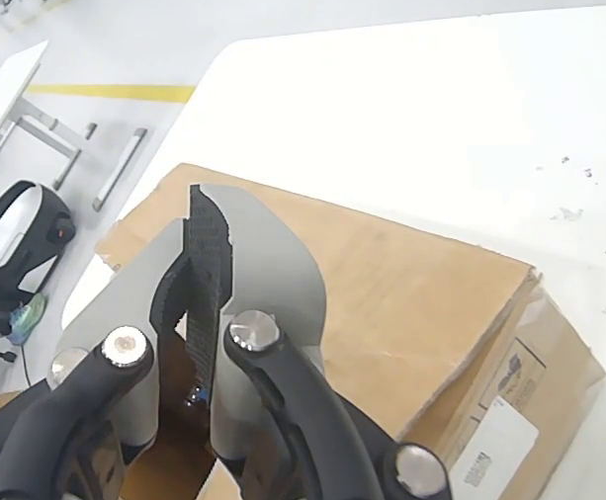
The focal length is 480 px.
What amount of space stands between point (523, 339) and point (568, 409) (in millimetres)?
103

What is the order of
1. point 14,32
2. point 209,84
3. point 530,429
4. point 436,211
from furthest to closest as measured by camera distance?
point 14,32, point 209,84, point 436,211, point 530,429

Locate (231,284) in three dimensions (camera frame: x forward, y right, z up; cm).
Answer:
(9.7, -1.5, -0.8)

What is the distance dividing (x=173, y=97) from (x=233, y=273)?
91.78 inches

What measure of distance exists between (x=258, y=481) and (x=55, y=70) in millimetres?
4590

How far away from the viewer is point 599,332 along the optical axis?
33.9cm

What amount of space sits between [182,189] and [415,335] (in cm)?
24.5

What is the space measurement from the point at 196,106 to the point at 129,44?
2.609 m

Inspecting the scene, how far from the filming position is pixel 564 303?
35.9 centimetres

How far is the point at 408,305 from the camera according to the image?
233 mm

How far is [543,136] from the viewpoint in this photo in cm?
41.7

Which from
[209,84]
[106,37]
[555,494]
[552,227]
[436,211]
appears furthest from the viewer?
[106,37]

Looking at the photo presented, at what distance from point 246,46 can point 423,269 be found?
0.660m

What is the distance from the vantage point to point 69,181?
2.478m

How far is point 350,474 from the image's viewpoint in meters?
0.069

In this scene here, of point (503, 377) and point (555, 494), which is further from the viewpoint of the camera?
point (555, 494)

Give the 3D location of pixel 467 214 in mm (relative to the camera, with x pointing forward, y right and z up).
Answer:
(426, 131, 28)

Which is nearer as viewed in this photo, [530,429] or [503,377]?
[503,377]

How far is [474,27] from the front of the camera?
50.6cm

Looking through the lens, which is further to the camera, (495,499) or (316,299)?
(495,499)

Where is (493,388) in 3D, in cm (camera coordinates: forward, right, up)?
(22.3, 7.9, -6.0)

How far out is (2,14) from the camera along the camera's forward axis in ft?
16.391

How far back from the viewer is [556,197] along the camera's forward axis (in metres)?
0.392
